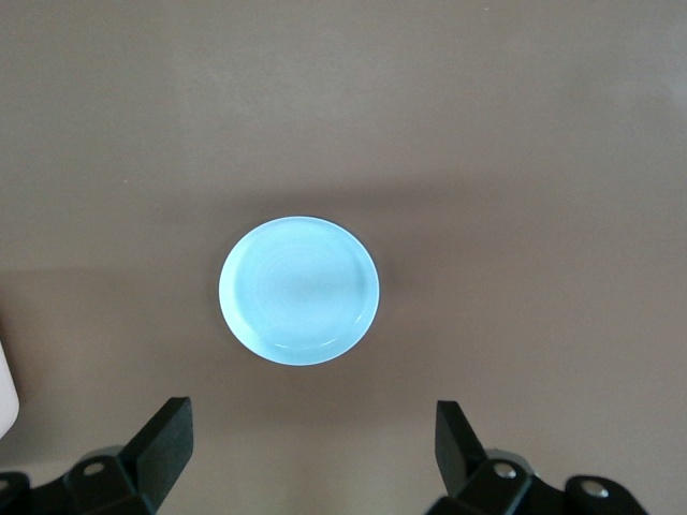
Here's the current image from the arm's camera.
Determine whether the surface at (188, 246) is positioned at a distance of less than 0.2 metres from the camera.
No
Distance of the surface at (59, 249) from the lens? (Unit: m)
0.465 metres
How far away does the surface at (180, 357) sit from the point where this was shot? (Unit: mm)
514 millimetres
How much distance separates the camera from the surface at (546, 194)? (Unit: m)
0.494 metres
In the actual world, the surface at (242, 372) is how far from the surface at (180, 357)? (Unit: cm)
7.7 centimetres
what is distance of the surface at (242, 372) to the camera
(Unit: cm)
52.6 centimetres
